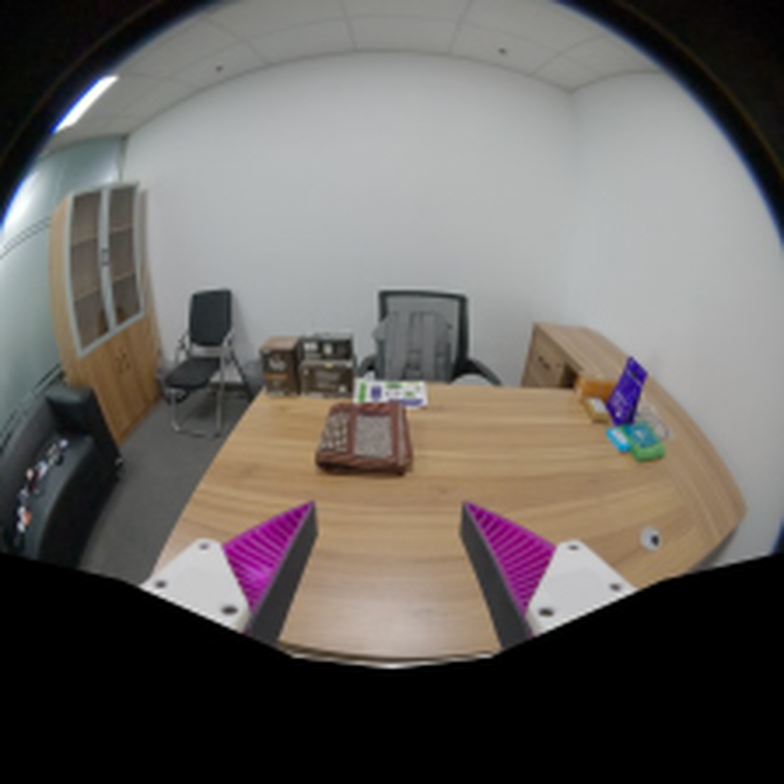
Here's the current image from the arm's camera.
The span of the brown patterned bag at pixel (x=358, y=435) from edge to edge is 6.8 in.
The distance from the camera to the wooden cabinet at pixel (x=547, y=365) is 54.6 in.
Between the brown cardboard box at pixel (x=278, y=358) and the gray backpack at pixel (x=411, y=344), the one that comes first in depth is the brown cardboard box.
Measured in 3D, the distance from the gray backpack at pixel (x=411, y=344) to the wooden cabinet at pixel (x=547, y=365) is 28.1 in.
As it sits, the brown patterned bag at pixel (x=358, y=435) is 2.1 in tall.
